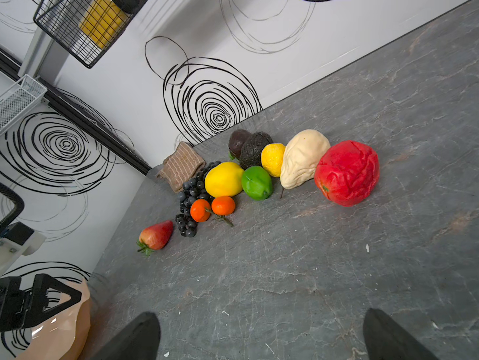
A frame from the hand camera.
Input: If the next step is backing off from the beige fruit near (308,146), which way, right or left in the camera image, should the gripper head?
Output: left
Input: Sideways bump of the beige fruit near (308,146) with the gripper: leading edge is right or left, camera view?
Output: right
